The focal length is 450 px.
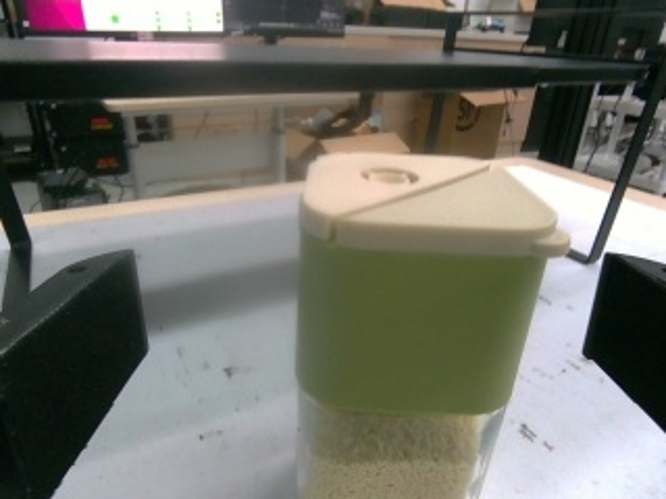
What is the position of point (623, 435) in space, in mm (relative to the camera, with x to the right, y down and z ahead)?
(132, 85, 208)

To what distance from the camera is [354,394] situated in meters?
0.114

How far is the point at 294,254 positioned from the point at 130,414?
7.03 inches

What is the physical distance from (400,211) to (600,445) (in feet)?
0.569

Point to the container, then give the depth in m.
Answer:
(419, 312), 0.104 m

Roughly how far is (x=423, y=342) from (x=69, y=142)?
9.230 feet

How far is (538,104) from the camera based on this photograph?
3513 mm

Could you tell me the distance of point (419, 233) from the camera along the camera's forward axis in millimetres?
96

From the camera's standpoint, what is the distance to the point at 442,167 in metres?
0.135

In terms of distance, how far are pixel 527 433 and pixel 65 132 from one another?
9.095ft

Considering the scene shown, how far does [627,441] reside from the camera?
205 mm

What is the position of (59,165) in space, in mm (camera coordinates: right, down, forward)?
(-1533, -472, 2467)

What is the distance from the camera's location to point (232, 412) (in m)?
0.208

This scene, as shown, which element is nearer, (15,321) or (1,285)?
(15,321)

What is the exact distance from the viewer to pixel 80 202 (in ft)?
4.564

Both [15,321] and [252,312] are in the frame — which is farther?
[252,312]

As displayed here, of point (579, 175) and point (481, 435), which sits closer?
point (481, 435)

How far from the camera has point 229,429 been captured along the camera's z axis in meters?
0.199
